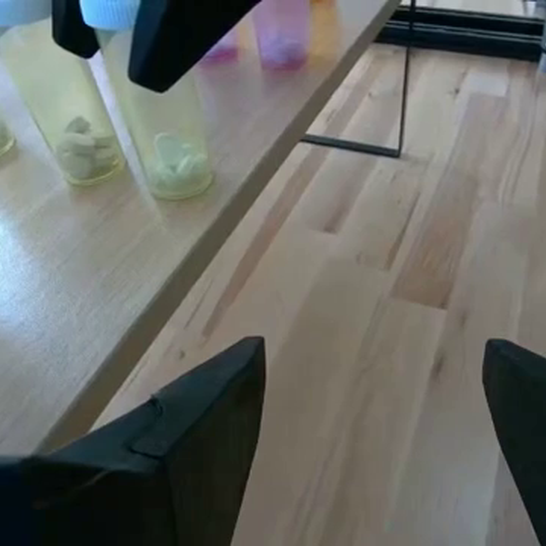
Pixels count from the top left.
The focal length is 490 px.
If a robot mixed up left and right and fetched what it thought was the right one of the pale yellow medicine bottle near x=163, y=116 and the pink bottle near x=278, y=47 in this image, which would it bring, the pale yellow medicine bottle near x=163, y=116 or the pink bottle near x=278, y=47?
The pale yellow medicine bottle.
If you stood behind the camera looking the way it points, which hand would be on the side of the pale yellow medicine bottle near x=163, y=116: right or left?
Left.
